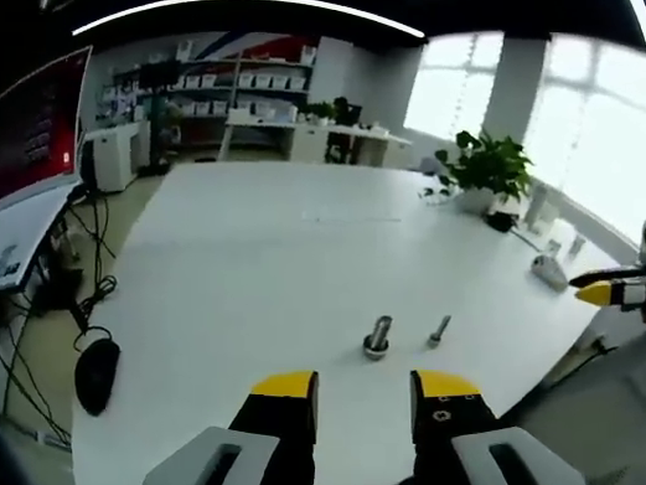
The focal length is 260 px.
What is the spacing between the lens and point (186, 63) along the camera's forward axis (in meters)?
3.997

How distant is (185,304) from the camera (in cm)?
37.3

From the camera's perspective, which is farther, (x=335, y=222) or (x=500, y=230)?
(x=500, y=230)

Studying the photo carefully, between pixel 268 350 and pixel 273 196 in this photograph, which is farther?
pixel 273 196

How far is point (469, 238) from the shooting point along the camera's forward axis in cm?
72.3

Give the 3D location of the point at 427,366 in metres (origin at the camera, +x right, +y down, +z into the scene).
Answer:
(0.144, 0.176, 0.321)

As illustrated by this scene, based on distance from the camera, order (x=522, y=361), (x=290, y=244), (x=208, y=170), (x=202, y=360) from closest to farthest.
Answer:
1. (x=202, y=360)
2. (x=522, y=361)
3. (x=290, y=244)
4. (x=208, y=170)

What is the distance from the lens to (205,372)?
0.279m

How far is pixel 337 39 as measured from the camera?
177.34 inches

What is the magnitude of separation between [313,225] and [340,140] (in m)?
3.364

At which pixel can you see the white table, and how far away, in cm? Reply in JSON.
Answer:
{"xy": [257, 263], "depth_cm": 48.9}

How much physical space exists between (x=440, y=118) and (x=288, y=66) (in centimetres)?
332.5

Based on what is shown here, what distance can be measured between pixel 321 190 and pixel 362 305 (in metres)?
0.542

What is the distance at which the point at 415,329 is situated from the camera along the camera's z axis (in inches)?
15.19

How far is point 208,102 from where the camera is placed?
4.490m

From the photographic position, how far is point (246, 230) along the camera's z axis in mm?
592

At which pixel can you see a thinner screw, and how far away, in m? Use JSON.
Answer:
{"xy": [438, 331], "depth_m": 0.348}

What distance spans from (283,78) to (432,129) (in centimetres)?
320.1

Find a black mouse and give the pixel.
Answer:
(97, 373)

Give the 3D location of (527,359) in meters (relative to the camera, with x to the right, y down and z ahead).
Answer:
(0.354, 0.205, 0.324)

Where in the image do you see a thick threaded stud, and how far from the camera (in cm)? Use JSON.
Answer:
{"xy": [377, 336], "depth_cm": 31.7}
